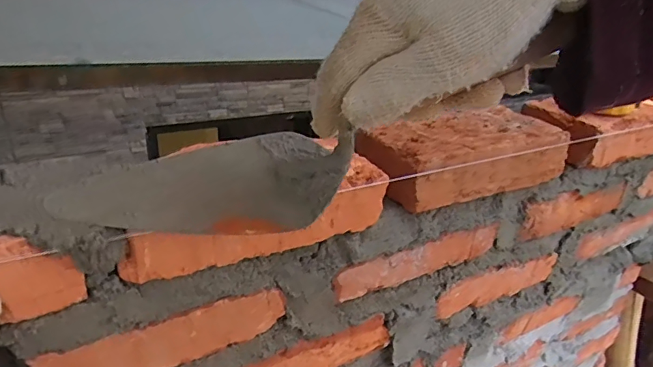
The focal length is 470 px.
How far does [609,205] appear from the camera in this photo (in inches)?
22.08

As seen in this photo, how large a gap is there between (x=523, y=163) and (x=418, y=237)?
125mm

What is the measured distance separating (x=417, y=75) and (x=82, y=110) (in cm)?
160.7

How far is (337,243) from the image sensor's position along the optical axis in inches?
14.57

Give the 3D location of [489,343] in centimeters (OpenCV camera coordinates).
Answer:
(19.4, 19.1, 54.9)

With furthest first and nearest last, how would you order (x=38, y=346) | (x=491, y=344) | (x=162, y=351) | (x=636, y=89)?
(x=491, y=344), (x=162, y=351), (x=38, y=346), (x=636, y=89)

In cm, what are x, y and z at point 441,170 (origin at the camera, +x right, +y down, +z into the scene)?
(9.5, -1.1, 38.3)

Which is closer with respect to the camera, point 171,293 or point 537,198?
point 171,293

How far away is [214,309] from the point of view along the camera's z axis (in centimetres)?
32.7

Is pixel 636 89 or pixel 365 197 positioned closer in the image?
pixel 636 89

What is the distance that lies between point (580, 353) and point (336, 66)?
2.313 ft

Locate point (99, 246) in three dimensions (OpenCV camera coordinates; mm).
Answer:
(-123, 35, 255)

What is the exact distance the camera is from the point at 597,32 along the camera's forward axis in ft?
0.681

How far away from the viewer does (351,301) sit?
1.329ft

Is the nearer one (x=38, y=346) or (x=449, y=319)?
(x=38, y=346)

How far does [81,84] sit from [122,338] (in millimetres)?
585

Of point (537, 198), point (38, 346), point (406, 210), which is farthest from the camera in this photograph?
point (537, 198)

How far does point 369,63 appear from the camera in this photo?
0.238 m

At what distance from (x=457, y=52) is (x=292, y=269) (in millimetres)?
213

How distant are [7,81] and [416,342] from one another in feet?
2.192

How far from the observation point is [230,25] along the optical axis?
167.3 centimetres

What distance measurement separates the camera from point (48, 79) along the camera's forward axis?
71.5cm

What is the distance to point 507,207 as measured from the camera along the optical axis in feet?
1.508
